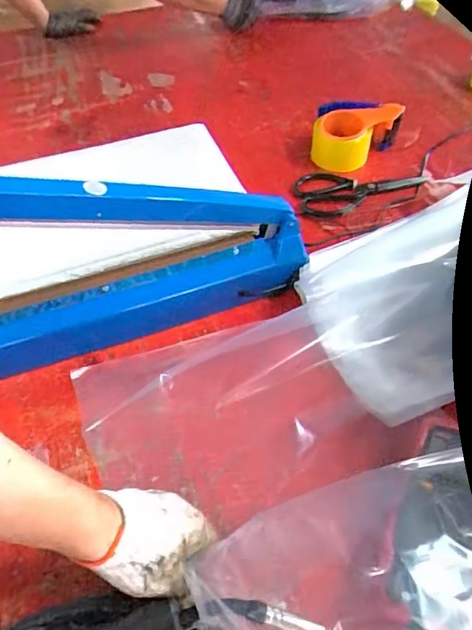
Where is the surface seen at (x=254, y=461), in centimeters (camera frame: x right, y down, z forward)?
(2.1, 16.3, 55.2)

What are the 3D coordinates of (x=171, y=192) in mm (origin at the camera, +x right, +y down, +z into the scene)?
(-73, -138, 562)

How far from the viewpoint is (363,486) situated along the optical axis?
0.484 metres

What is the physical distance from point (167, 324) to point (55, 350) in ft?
0.476

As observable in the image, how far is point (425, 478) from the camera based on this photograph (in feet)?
1.609

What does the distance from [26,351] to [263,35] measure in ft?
3.346

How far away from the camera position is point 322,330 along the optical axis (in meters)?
0.615

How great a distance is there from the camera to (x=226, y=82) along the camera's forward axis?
1.050m

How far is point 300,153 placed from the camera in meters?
0.914

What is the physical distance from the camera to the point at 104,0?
1504 mm

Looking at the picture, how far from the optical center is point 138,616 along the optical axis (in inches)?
17.07

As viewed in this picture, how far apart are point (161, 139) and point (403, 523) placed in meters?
0.689

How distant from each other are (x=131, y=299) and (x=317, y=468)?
0.978 ft

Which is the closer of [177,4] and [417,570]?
[417,570]

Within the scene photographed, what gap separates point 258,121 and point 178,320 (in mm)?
500

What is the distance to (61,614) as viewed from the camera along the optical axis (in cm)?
43.3

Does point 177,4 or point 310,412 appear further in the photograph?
point 177,4

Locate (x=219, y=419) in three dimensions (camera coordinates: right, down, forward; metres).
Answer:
(-0.019, 0.123, 0.583)

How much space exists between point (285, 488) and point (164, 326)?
0.263m

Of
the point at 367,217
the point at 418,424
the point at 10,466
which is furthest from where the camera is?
the point at 367,217

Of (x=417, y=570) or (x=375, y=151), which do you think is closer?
(x=417, y=570)

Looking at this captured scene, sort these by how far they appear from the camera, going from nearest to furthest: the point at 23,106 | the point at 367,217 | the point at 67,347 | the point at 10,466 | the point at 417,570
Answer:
the point at 10,466
the point at 417,570
the point at 67,347
the point at 367,217
the point at 23,106

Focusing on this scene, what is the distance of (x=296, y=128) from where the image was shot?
0.943m
